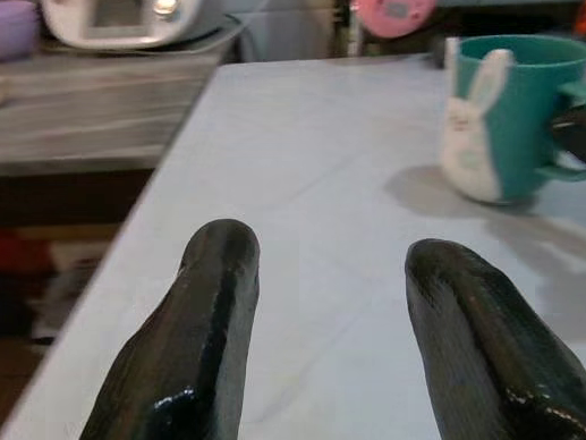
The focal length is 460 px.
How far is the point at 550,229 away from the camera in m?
0.29

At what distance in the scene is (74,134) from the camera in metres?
0.48

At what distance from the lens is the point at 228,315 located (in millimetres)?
69

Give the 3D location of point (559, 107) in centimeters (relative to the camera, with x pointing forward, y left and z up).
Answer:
(25.5, -15.0, 6.4)

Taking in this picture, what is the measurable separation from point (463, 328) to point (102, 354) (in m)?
0.20

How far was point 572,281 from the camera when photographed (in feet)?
0.81

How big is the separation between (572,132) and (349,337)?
159 mm

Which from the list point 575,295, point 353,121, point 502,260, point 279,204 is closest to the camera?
point 575,295

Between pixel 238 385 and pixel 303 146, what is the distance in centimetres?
36.1

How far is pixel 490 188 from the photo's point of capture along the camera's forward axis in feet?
0.97

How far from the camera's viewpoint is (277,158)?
0.40 m

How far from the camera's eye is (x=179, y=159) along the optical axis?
16.38 inches

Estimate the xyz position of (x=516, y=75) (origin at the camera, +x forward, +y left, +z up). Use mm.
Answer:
(248, -122, 79)

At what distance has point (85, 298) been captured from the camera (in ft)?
0.86

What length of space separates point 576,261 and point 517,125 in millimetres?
85

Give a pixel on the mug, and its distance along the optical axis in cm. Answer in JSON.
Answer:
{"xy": [515, 115], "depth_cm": 25.9}

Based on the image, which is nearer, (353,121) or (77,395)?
(77,395)

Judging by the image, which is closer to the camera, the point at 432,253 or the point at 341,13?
the point at 432,253
